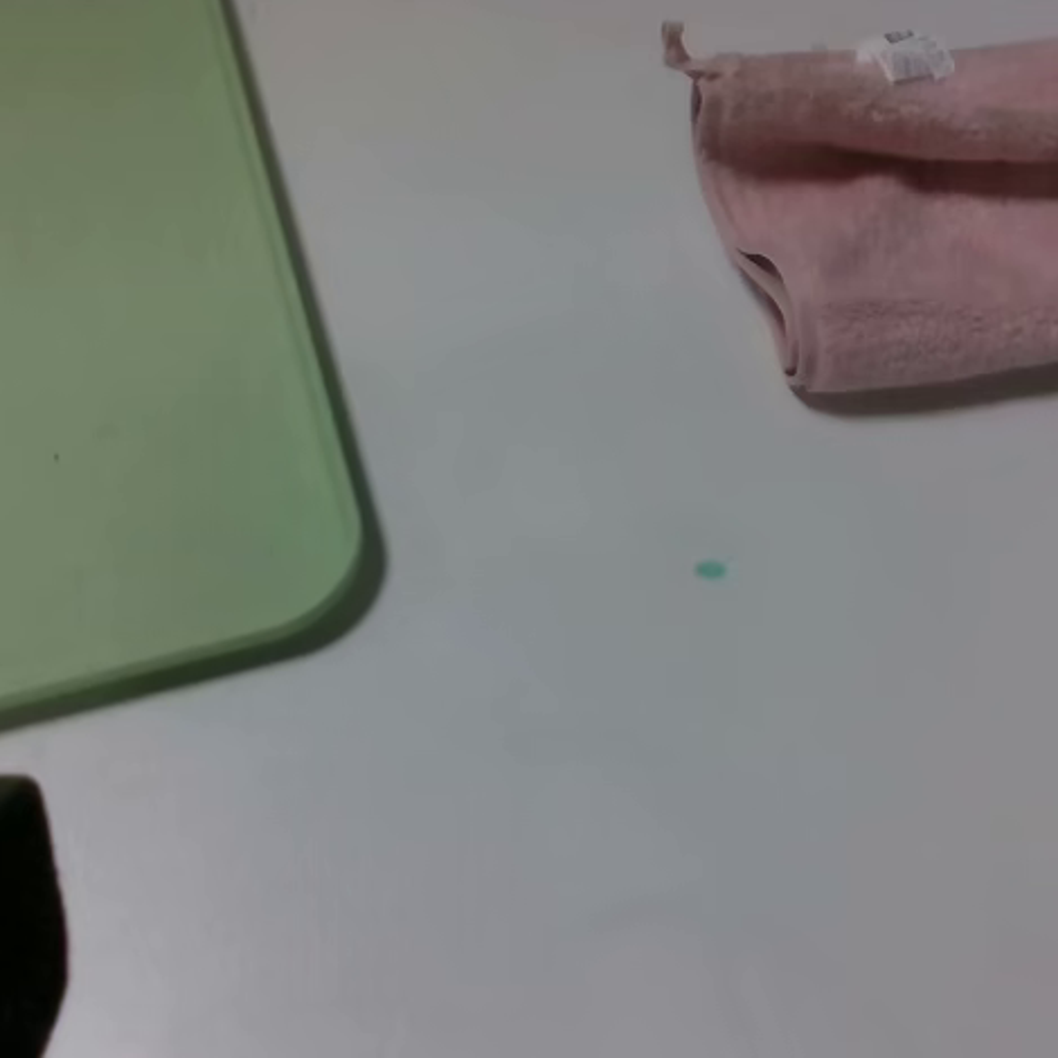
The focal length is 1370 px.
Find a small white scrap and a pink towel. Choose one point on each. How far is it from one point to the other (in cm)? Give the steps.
Small white scrap: pixel (910, 57), depth ~ 50.5 cm
Pink towel: pixel (1050, 203), depth ~ 48.1 cm
Difference across the image ~ 7.3 cm
Depth difference = 50.5 - 48.1 = 2.4 cm
Total distance = sqrt(difference across the image**2 + depth difference**2) = sqrt(7.3**2 + 2.4**2) = 7.7 cm
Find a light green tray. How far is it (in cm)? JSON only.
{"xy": [95, 505], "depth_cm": 43.0}
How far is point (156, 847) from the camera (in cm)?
37.3
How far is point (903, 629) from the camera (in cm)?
41.2
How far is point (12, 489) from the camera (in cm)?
43.3
